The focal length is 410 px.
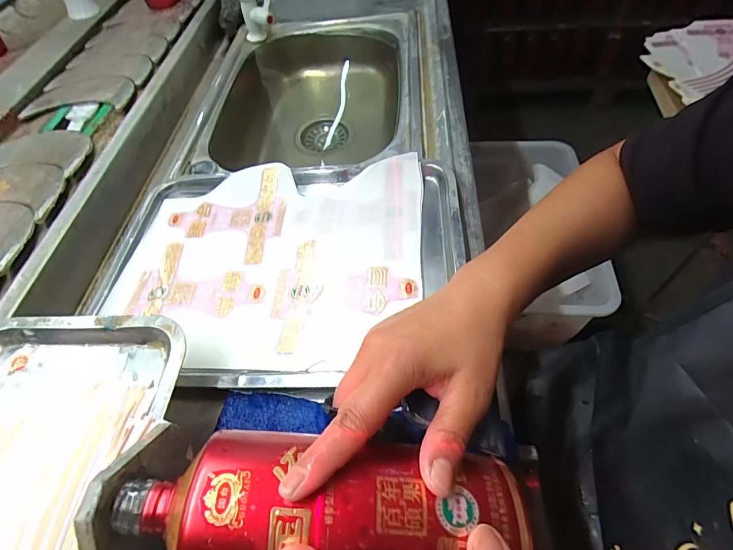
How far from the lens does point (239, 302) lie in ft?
1.37

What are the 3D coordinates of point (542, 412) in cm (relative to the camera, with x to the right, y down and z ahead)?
(15.3, 12.0, 35.4)

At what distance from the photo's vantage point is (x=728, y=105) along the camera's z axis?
23.7 cm

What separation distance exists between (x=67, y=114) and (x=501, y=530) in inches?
32.84

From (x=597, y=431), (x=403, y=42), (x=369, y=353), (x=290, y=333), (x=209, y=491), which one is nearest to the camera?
(x=209, y=491)

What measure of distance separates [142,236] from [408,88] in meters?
0.43

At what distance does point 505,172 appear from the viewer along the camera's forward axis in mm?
1266

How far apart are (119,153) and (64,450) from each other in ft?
1.32

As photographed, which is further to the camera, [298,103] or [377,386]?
[298,103]

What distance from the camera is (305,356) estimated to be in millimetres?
369

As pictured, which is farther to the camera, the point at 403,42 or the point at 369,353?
the point at 403,42

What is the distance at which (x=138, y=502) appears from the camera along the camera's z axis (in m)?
0.21

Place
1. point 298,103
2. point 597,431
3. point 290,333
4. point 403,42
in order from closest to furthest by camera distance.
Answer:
point 597,431
point 290,333
point 403,42
point 298,103

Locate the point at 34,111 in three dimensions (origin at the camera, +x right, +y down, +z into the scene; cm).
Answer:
(-55.5, -27.3, 68.0)

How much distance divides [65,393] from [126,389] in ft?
0.18

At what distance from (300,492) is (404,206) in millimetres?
345

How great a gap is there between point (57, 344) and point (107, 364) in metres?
0.06

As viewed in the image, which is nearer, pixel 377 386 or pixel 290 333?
pixel 377 386

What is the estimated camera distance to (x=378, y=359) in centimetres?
22.9

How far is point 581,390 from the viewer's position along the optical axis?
1.187 feet

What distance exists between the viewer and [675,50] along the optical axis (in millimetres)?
938

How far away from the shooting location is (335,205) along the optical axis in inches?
19.05

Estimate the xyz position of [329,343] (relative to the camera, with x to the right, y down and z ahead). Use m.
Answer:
(-0.034, 0.063, 0.375)
